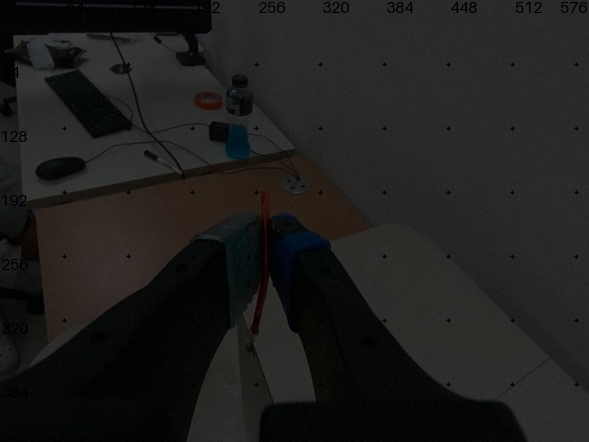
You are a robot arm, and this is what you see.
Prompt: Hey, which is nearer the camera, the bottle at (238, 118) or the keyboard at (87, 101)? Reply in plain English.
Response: I'd say the bottle.

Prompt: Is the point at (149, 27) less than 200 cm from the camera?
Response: yes

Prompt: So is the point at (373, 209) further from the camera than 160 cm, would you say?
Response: no

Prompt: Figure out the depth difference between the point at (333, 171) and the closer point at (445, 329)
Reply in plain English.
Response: That's about 52.9 cm.

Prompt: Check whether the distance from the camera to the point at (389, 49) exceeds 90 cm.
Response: no

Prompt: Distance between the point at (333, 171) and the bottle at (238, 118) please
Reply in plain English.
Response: roughly 28.7 cm

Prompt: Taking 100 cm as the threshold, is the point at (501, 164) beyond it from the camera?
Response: no

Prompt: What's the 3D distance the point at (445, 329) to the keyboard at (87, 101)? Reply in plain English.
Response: Estimated: 115.1 cm.

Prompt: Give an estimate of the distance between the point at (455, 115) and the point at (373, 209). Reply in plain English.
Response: They're about 31.6 cm apart.

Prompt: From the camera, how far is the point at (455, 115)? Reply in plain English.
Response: Estimated at 62.7 cm.

